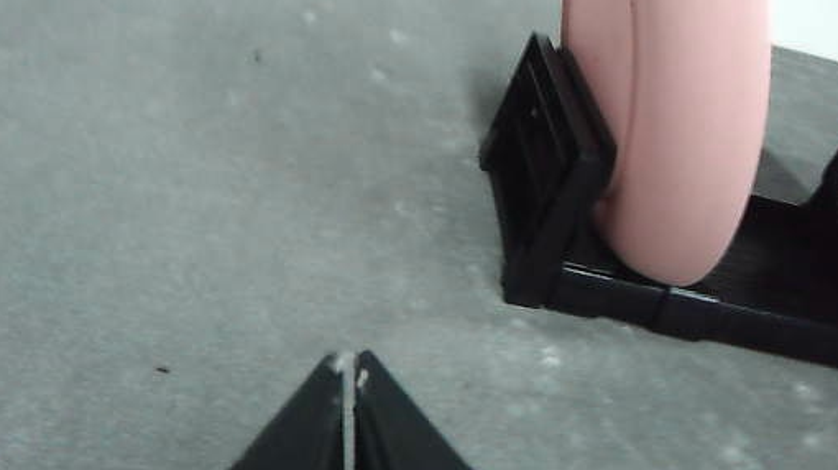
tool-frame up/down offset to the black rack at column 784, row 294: down: 107 millimetres
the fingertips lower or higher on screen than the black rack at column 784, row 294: lower
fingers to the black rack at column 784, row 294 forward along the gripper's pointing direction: 231 millimetres
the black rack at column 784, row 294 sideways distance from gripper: right: 217 millimetres
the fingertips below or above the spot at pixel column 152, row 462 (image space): above
